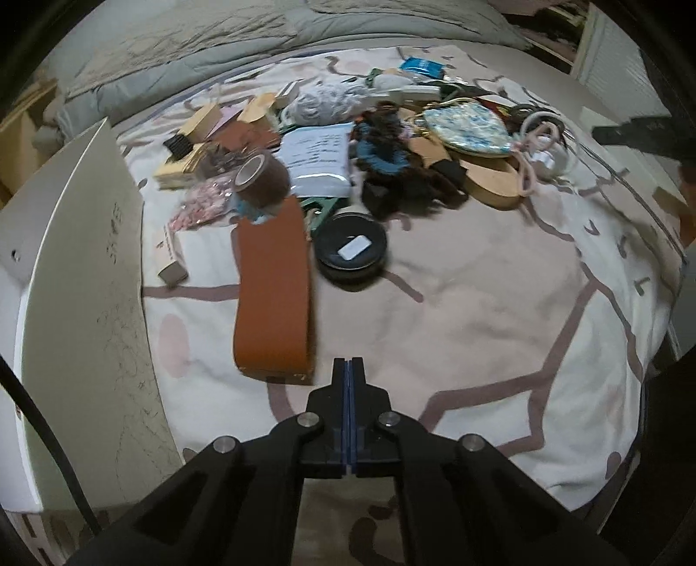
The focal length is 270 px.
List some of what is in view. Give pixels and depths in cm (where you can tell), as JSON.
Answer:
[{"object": "brown leather case", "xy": [272, 296], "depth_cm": 14.4}, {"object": "patterned blanket", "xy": [479, 327], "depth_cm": 15.0}, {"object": "tall white shoe box", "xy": [87, 305]}, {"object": "brown tape roll", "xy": [261, 174], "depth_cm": 16.5}, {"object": "round black tin", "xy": [350, 253], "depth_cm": 16.1}]

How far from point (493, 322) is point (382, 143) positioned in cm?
14.4

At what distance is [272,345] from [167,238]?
5.04 inches

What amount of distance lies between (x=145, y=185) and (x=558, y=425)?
0.457 metres

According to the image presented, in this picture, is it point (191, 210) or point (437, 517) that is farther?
point (191, 210)

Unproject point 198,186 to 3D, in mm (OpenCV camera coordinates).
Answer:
(-135, -102, 203)

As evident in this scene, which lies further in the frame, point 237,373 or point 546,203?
point 546,203

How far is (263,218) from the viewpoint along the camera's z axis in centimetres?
18.6

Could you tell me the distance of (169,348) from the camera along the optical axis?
150 mm

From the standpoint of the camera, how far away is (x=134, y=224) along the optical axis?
182 mm

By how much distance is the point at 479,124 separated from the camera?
0.699 ft

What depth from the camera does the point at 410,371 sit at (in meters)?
0.142

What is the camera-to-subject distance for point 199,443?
12.3 centimetres

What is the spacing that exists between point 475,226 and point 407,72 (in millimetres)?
315

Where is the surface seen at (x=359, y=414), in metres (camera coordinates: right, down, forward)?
(0.005, 0.041, 0.089)

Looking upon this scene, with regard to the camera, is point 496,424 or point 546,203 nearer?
point 496,424

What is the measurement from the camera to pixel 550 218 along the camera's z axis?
0.189 meters

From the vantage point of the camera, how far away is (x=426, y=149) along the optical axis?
8.02 inches
